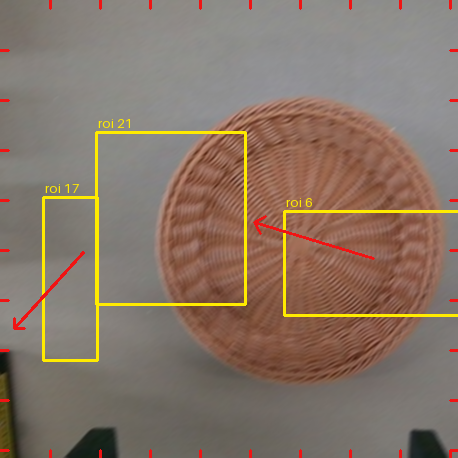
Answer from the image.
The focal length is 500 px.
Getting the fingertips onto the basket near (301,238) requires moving 0.011 m to the right, 0.031 m up and 0.392 m forward.
